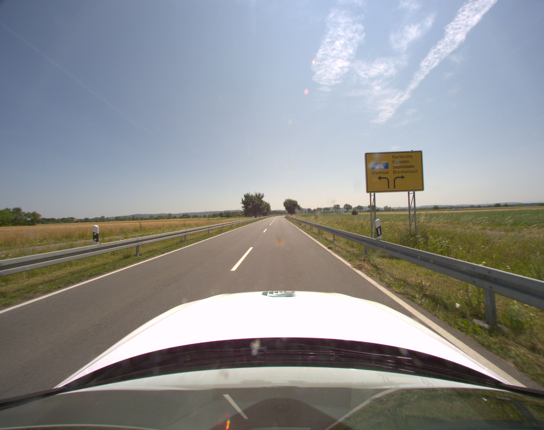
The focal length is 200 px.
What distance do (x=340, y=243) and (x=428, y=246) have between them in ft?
12.2

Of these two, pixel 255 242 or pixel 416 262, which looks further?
pixel 255 242

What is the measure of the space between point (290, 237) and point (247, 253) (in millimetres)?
5359

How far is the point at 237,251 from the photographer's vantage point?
855cm

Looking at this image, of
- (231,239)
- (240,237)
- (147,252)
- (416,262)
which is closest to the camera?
(416,262)

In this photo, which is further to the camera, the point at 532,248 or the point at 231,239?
the point at 231,239

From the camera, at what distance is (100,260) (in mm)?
7575

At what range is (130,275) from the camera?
17.4ft

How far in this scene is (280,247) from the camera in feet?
30.3

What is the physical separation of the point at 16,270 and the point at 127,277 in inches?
74.0

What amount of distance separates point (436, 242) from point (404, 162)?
420 centimetres

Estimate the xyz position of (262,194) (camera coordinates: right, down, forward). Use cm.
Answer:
(-482, -719, 7584)

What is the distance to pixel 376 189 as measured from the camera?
29.4ft

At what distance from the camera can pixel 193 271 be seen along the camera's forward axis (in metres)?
5.67

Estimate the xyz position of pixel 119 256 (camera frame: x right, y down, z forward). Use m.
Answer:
(-6.31, 1.68, 8.21)

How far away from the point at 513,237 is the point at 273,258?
6.64 m

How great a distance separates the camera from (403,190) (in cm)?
887

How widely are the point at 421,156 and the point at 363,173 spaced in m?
2.57

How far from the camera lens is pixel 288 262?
250 inches

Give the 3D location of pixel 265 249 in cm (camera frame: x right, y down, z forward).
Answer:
(-46, 153, 894)

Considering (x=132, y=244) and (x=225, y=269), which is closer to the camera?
(x=225, y=269)

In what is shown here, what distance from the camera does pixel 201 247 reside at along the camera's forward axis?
997 centimetres

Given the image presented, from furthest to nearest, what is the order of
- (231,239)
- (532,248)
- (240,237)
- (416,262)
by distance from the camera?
1. (240,237)
2. (231,239)
3. (532,248)
4. (416,262)
